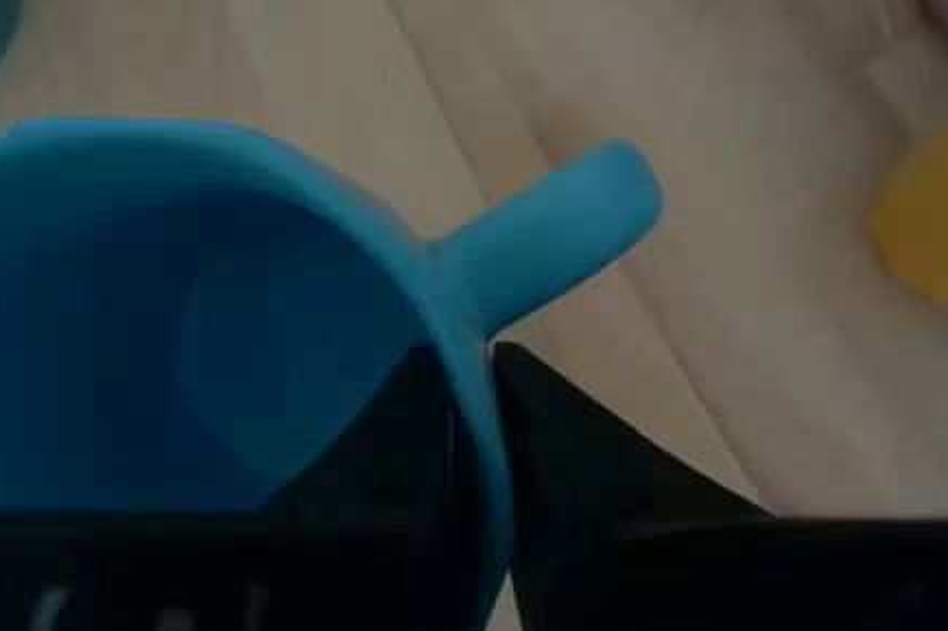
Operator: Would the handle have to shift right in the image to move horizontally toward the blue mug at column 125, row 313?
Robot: no
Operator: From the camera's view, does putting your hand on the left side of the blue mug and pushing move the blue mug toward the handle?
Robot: yes
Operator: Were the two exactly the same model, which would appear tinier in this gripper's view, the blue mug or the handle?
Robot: the blue mug
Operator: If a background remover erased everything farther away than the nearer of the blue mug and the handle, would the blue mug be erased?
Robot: yes
